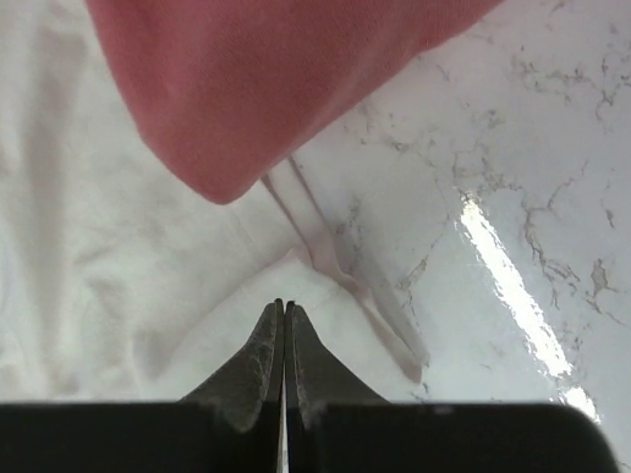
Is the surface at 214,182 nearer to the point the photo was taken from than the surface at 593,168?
yes
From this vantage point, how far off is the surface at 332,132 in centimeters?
approximately 19.0 cm
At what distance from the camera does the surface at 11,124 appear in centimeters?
approximately 21.9 cm
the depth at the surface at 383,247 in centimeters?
approximately 19.2 cm
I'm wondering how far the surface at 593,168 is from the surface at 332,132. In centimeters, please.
approximately 9.5 cm
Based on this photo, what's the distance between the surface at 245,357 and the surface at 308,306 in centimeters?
approximately 10.0 cm
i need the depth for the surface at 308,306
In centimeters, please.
approximately 19.8 cm
